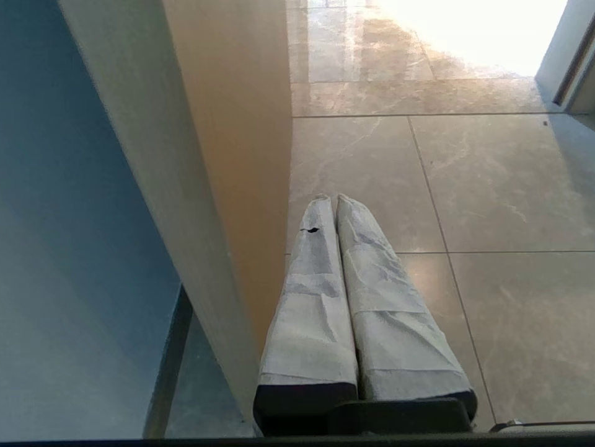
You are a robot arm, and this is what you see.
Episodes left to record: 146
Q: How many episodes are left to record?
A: There are 146 episodes left to record.
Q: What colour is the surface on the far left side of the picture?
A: It is blue.
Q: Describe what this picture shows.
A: A gripper with two tape-wrapped fingers points out over a tiled floor beside an upright wooden-looking panel, with bright light falling on the floor ahead.
Q: Say which is more distant from the camera: point (582, 183) or point (217, 281). Use a full sentence.
A: For point (582, 183) versus point (217, 281), the deeper object is point (582, 183).
Q: is point (58, 228) more distant from the lens than point (568, 47)
A: No
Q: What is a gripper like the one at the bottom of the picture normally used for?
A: Grasping and holding objects
Q: How far back from the lens is point (530, 157)? Use a full sentence.
A: Point (530, 157) is at a depth of 1.227 m.
Q: Between point (586, 25) and the point located at (224, 154), which is at greater depth? Use a full sentence.
A: In terms of distance to the camera, between point (586, 25) and the point located at (224, 154) the larger belongs to point (586, 25).
